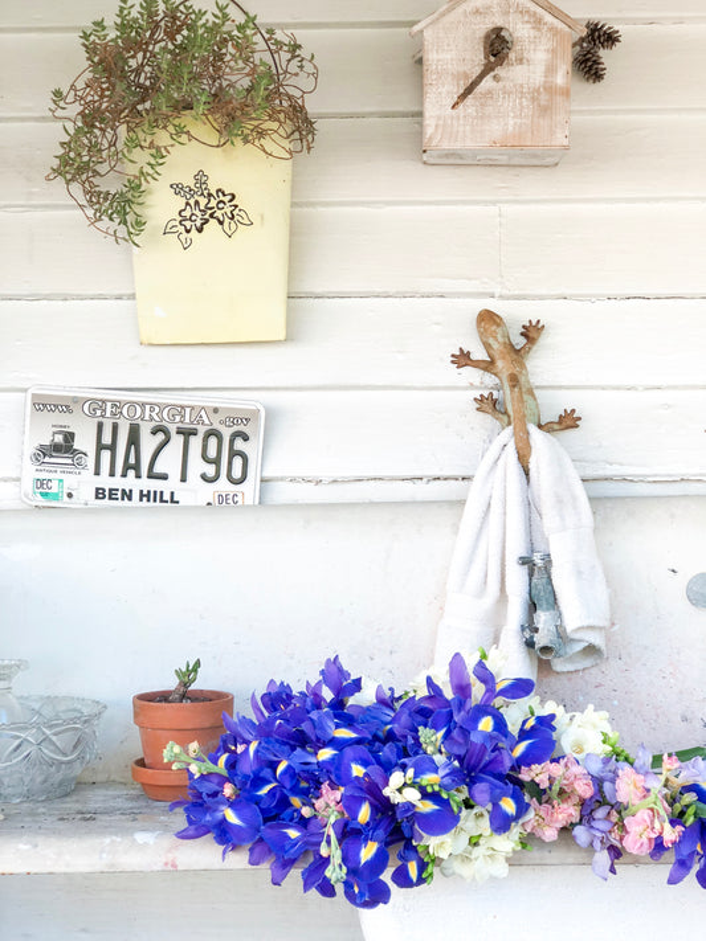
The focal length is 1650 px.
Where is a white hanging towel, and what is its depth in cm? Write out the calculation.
Pixel: (514, 536)
Edge pixels: (519, 674), (530, 425)
Size in the image = sqrt((530 - 519)**2 + (674 - 425)**2) = 249 px
Real size ~ 31.5 cm
Depth = focal length * real size / size in the image = 1650 * 31.5 / 249 = 208.7 cm
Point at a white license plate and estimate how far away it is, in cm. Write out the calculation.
Pixel: (139, 450)
Edge pixels: (25, 445), (261, 453)
Size in the image = sqrt((261 - 25)**2 + (453 - 445)**2) = 236 px
Real size ~ 30.4 cm
Depth = focal length * real size / size in the image = 1650 * 30.4 / 236 = 212.5 cm
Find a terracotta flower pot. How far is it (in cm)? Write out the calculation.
Pixel: (179, 721)
Edge pixels: (139, 732), (232, 708)
Size in the image = sqrt((232 - 139)**2 + (732 - 708)**2) = 96 px
Real size ~ 11.5 cm
Depth = focal length * real size / size in the image = 1650 * 11.5 / 96 = 197.7 cm
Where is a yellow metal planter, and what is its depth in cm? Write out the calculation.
Pixel: (215, 246)
Edge pixels: (199, 342), (231, 146)
Size in the image = sqrt((231 - 199)**2 + (342 - 146)**2) = 199 px
Real size ~ 25.2 cm
Depth = focal length * real size / size in the image = 1650 * 25.2 / 199 = 208.9 cm
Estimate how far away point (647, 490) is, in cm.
215.2
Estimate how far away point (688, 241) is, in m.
2.167
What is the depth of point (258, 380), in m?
2.147
